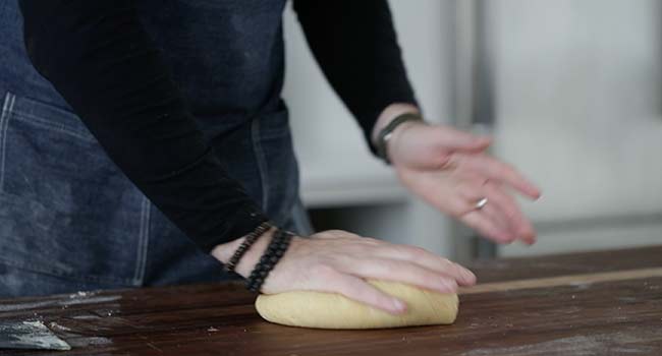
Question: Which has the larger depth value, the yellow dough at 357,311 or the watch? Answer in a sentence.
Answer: It would be the watch.

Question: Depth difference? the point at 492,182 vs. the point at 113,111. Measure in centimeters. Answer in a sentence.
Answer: The point at 492,182 is 28 cm farther back.

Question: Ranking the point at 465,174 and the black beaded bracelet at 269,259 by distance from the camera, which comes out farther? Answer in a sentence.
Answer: The point at 465,174 is more distant.

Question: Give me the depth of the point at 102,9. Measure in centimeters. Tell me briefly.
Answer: 141 cm.

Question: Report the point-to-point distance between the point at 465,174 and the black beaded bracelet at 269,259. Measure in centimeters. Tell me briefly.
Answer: 33 cm

